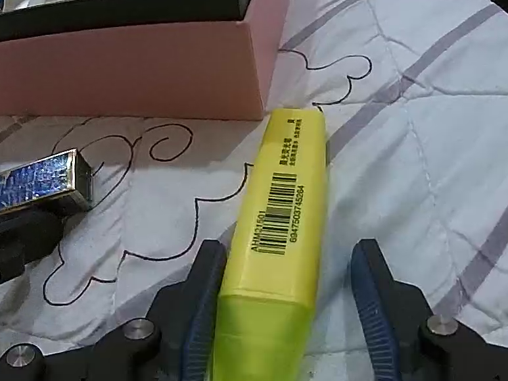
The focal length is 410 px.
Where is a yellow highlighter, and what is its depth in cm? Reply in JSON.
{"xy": [267, 301], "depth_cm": 9.6}
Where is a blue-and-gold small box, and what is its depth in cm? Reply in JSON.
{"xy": [55, 182], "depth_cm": 13.0}
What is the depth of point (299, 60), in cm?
17.8
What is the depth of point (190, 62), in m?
0.139
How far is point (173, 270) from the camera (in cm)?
11.9
